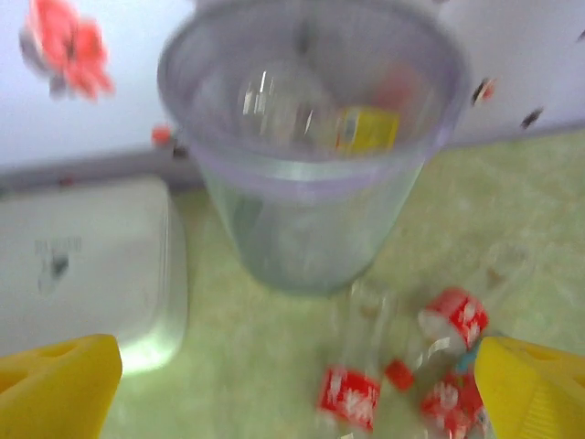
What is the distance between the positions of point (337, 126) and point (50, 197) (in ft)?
1.234

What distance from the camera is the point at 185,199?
1.871 ft

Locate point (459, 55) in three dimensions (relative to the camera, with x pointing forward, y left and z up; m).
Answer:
(0.304, -0.142, 0.140)

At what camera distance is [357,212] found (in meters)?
0.300

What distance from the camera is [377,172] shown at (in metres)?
0.247

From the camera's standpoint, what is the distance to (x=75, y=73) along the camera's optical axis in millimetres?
410

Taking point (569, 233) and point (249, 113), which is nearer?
point (249, 113)

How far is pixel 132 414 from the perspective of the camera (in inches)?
15.73

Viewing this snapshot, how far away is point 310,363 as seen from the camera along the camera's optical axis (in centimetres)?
42.9

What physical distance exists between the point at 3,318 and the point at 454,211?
1.941 ft

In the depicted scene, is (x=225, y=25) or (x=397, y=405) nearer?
(x=225, y=25)

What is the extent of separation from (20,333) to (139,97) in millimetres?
296

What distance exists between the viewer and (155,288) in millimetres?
388

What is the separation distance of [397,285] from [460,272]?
93mm

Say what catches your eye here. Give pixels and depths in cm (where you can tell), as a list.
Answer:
- clear bottle [275, 91]
- flat white box [83, 265]: 40.4 cm

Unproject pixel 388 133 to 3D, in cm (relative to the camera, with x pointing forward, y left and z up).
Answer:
(39.9, -10.6, 9.5)

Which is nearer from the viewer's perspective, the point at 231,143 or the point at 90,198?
the point at 231,143

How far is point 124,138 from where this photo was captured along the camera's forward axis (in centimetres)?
49.5
